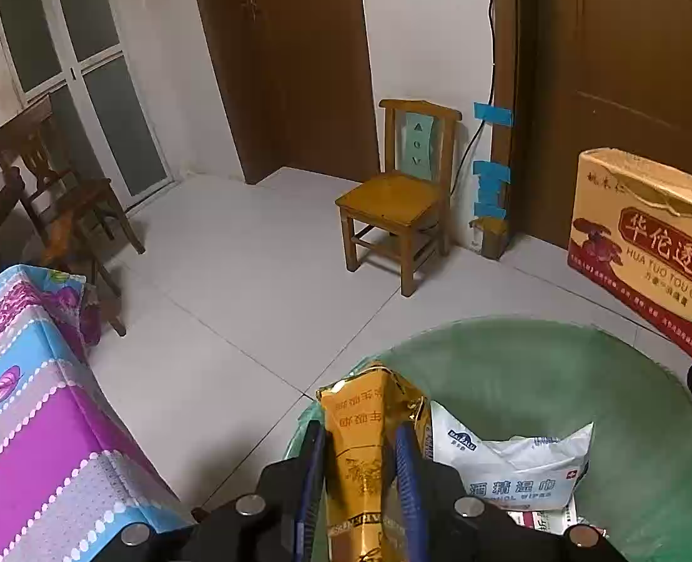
pixel column 413, row 105 range from camera:
103.5 centimetres
pixel column 45, row 260 depth estimate:
97.3 centimetres
pixel column 225, row 147 camera range:
188.4 centimetres
distance between pixel column 225, row 147 and pixel column 506, row 119:
146.0 centimetres
more distant of pixel column 506, row 119 / pixel column 448, row 468:
pixel column 506, row 119
viewer distance to pixel column 312, row 25:
130.1 centimetres
